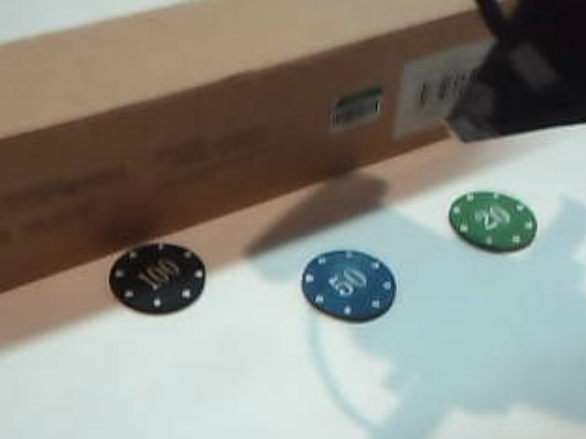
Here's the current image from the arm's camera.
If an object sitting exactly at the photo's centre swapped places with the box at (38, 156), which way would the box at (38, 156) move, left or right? Right
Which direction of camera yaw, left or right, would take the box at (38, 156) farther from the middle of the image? Right
